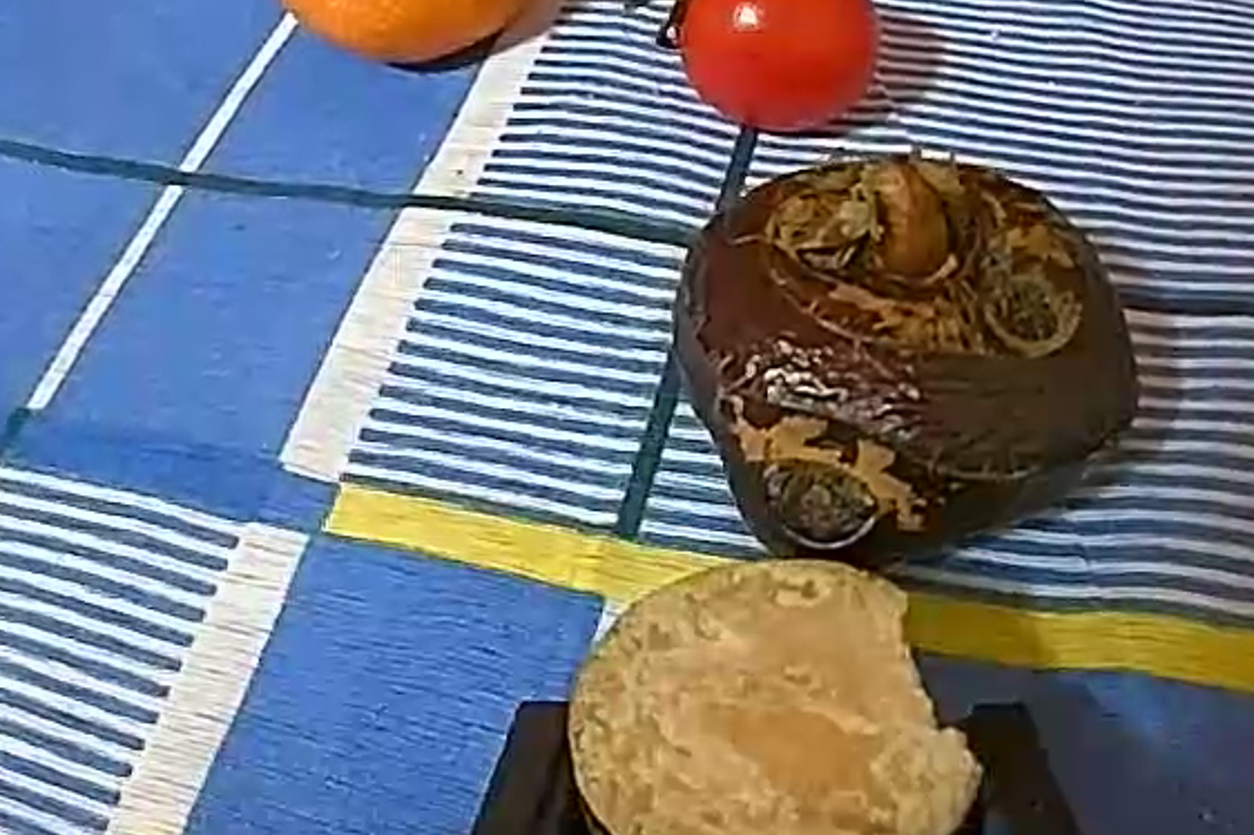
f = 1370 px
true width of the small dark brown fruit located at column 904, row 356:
4.4 centimeters
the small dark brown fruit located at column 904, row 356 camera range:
12.9 centimeters
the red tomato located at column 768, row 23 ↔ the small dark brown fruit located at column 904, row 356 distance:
6.1 centimeters
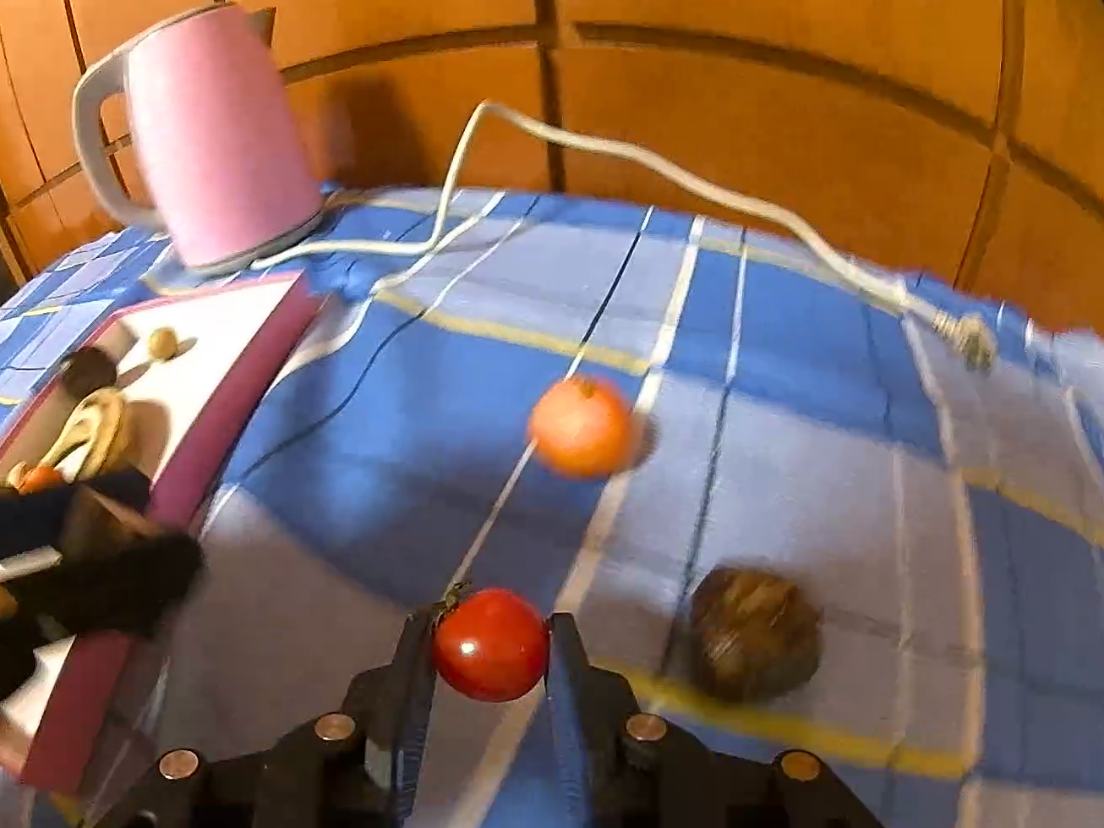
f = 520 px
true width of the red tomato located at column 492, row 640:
2.5 centimeters
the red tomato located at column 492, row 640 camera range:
10.7 centimeters
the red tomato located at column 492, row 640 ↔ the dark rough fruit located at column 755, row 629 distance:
8.3 centimeters
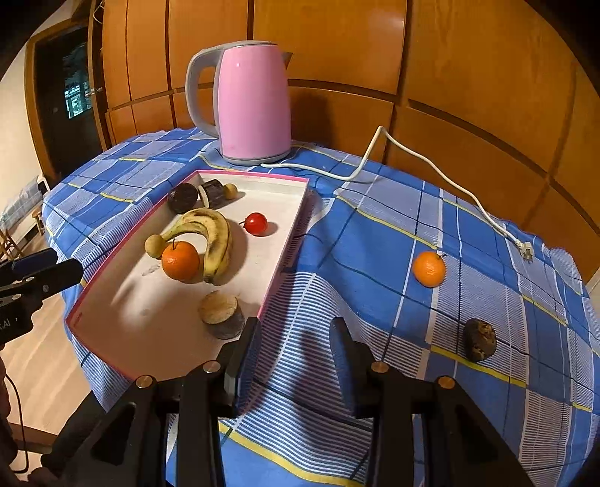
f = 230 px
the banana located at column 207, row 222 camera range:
24.0 centimeters
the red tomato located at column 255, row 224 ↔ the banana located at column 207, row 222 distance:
5.4 centimeters
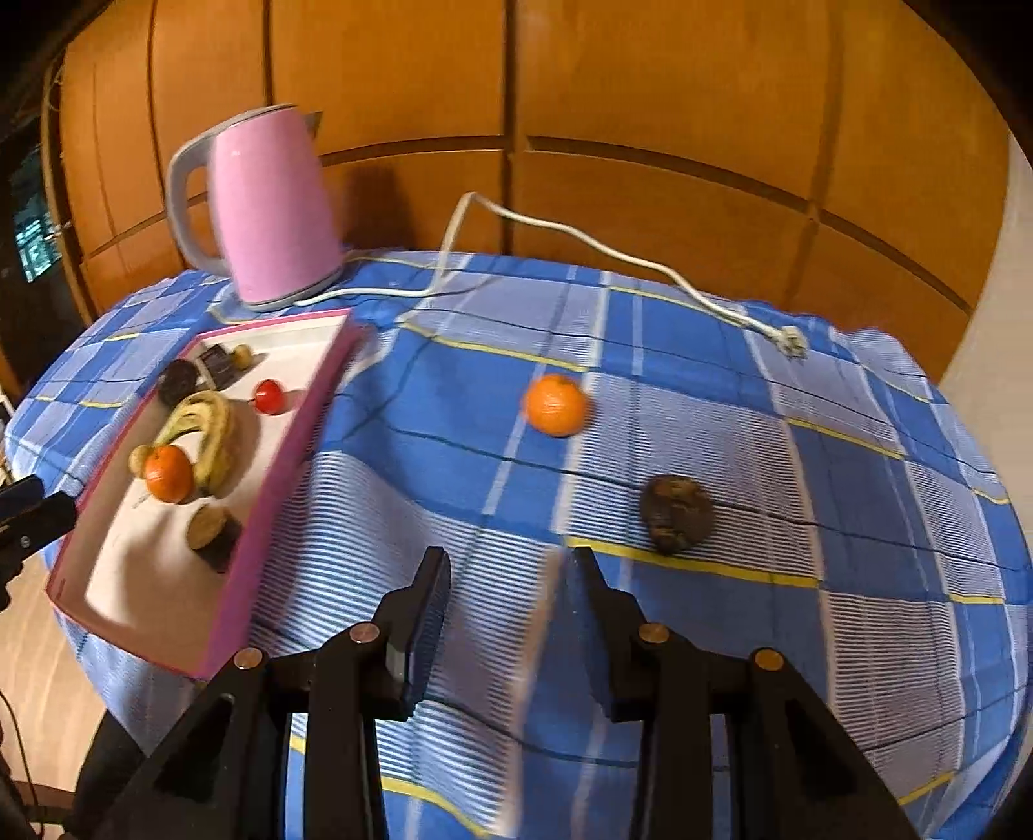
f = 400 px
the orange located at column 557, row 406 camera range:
24.1 centimeters
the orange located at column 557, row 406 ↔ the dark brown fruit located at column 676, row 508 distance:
9.5 centimeters
